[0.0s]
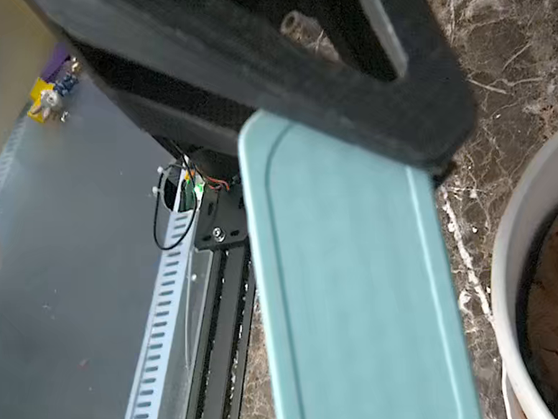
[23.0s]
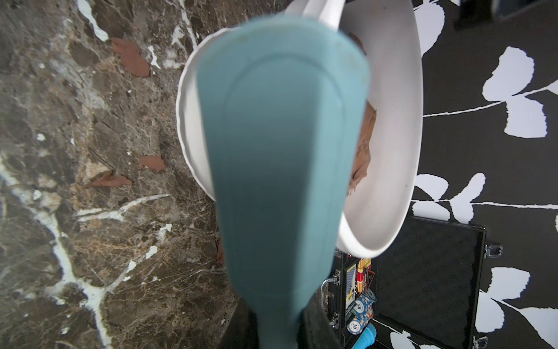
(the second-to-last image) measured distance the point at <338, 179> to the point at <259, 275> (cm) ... 2
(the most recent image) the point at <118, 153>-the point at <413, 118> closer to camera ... point at <118, 153>
